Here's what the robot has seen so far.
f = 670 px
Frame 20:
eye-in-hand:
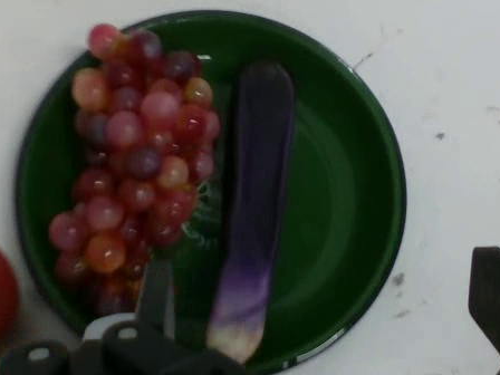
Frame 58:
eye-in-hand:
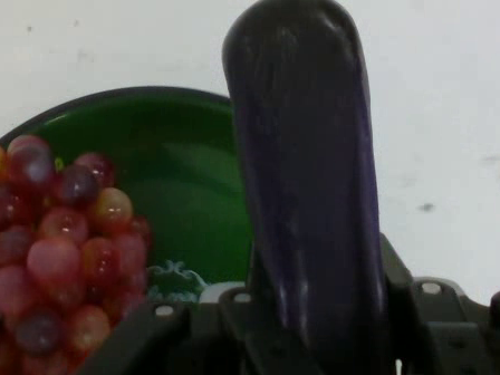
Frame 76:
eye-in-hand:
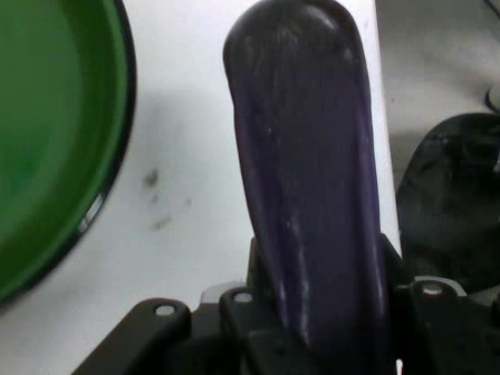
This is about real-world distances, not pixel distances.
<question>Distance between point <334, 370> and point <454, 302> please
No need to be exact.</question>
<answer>Approximately 1in.</answer>
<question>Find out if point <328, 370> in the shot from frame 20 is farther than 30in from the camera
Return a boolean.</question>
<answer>false</answer>
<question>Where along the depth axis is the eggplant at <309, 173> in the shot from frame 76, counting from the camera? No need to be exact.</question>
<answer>Somewhere near 6in.</answer>
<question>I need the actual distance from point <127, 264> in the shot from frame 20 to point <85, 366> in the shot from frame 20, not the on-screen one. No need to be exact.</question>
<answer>~9in</answer>
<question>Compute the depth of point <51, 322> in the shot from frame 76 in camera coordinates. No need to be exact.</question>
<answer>Point <51, 322> in the shot from frame 76 sits about 11in away.</answer>
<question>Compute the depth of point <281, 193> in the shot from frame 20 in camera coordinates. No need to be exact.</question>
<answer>I'd say 15in.</answer>
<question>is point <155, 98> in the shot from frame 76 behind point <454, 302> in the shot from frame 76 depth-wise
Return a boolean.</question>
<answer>true</answer>
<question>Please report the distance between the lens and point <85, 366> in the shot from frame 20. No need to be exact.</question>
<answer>Approximately 5in.</answer>
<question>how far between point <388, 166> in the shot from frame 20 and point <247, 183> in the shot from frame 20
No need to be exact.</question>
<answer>Roughly 3in in a straight line.</answer>
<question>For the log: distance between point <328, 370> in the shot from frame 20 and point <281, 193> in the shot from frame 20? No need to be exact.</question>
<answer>4in</answer>
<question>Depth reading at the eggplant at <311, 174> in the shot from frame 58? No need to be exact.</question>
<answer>6in, roughly.</answer>
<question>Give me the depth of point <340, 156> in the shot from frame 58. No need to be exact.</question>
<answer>6in.</answer>
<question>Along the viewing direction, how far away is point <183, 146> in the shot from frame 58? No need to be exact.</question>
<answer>13in or so.</answer>
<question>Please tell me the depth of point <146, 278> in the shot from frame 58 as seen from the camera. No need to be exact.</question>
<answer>The depth is 13in.</answer>
